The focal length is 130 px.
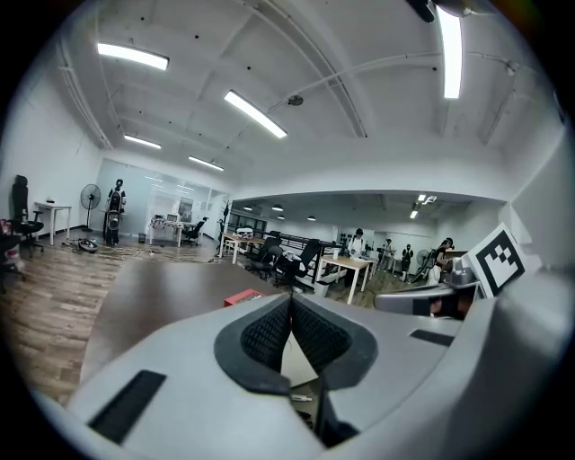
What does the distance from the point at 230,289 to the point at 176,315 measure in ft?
1.016

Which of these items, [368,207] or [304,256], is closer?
[304,256]

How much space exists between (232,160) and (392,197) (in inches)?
235.63

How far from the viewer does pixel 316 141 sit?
293.4 centimetres

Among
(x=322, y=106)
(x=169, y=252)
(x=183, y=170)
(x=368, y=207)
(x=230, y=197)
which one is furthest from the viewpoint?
(x=230, y=197)

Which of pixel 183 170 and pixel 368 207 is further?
pixel 368 207

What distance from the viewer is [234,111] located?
232.8 cm

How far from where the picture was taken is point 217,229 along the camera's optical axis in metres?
5.093

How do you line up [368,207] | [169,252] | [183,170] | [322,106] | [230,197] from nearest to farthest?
[322,106]
[169,252]
[183,170]
[368,207]
[230,197]

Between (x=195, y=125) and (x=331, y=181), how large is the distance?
3.887 meters

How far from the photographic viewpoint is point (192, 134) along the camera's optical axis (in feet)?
10.201

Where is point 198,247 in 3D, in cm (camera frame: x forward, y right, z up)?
(394.4, -292.7, -59.8)

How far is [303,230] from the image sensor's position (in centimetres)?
510.6

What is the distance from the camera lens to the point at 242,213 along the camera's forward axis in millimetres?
5349

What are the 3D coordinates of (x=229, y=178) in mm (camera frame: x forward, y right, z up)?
(4958, -2308, 2032)

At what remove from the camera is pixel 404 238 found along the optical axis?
14.060 feet

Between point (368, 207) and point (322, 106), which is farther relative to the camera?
point (368, 207)

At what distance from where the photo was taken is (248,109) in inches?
59.22

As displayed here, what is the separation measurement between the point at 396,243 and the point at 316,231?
128.82 inches

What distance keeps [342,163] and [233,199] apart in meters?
4.313

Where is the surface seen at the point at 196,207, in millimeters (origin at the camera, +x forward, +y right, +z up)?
(4455, -3395, 795)

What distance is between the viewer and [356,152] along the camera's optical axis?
2310 millimetres

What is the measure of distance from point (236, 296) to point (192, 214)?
5.174 meters
